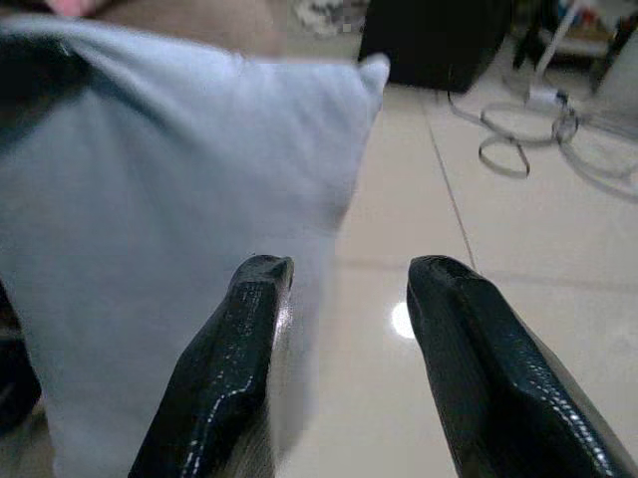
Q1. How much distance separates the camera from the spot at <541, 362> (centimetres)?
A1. 6.1

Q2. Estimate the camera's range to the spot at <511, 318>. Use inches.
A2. 2.6

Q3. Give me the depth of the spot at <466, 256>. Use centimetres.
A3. 83.4

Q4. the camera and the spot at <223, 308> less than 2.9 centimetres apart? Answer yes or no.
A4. no

